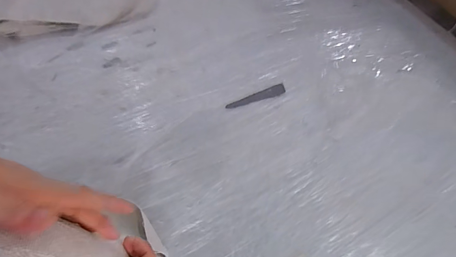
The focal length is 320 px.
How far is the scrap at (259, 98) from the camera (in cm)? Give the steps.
Edges: (225, 108), (285, 88)
Physical span ~ 15.6 cm
Span in the image = sqrt((285 - 225)**2 + (108 - 88)**2) = 63 px
Depth = focal length * physical span / span in the image = 320 * 15.6 / 63 = 79.2 cm
